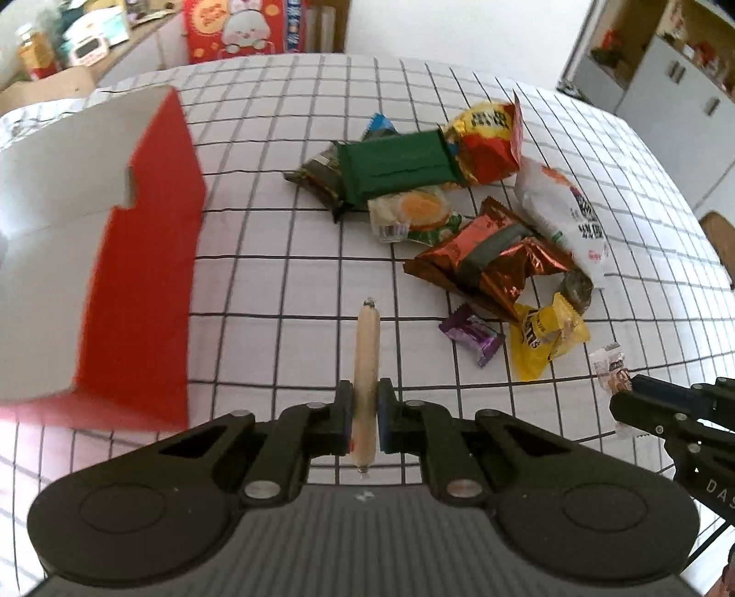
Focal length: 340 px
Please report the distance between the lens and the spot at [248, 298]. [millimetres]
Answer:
226 millimetres
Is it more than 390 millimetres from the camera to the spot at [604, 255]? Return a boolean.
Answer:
false
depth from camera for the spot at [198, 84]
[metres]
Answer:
0.358 metres
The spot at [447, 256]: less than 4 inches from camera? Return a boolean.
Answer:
false
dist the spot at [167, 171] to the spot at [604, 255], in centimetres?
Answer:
32.7 centimetres
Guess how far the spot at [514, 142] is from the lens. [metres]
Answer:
0.231 metres
